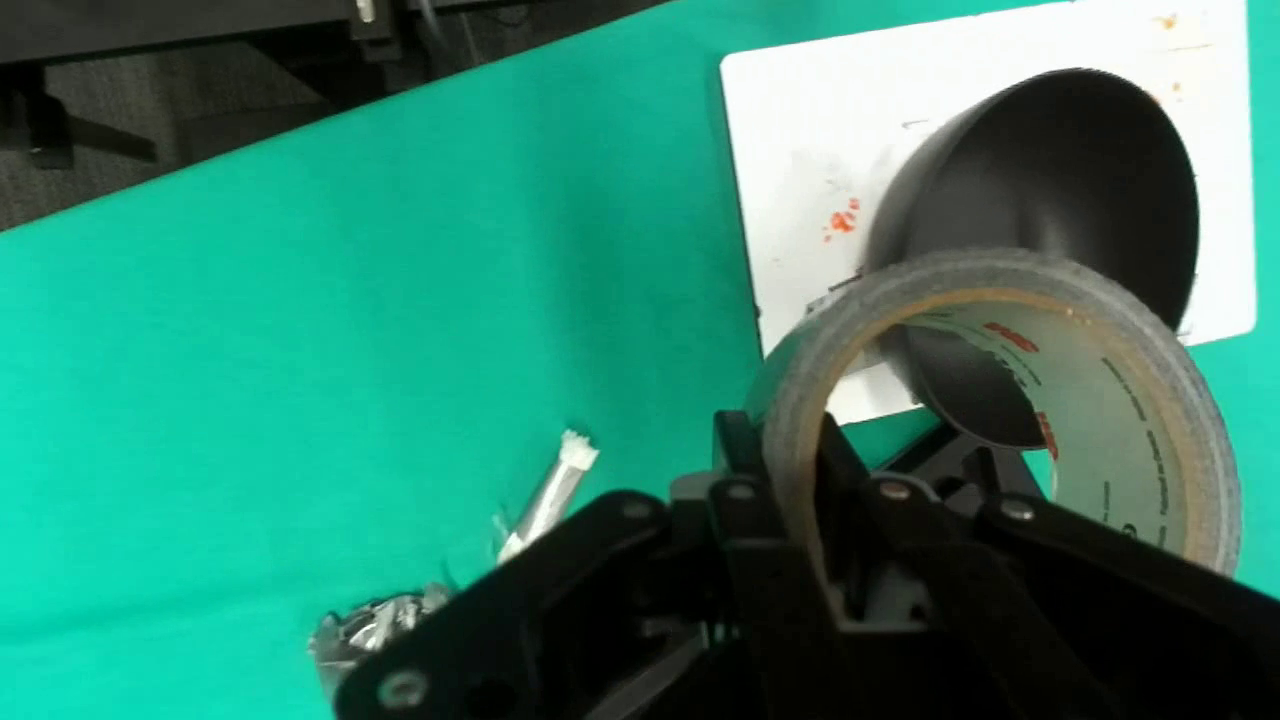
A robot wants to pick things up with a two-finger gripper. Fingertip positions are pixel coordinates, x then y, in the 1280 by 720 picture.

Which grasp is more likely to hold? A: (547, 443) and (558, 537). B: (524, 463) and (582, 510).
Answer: B

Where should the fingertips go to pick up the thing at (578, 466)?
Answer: [[521, 476], [586, 507]]

